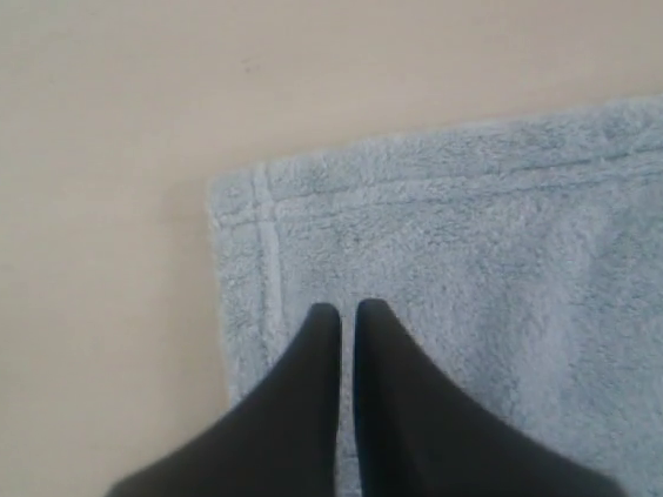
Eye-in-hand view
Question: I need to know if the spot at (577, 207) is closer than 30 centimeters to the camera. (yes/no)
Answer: Yes.

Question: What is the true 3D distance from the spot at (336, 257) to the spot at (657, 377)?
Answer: Around 10 centimeters, point to point.

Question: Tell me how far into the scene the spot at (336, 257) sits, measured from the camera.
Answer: It's about 19 centimeters away.

